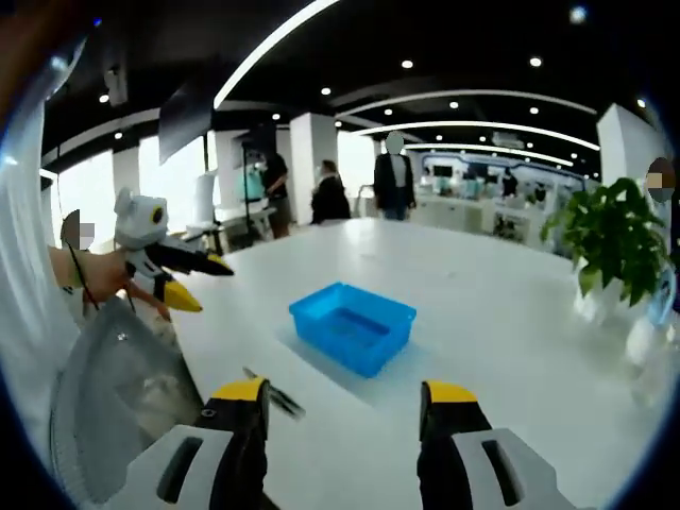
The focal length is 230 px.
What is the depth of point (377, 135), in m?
4.903
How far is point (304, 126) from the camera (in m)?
3.297
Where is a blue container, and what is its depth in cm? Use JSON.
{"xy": [359, 328], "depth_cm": 37.4}
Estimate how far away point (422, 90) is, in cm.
250.8
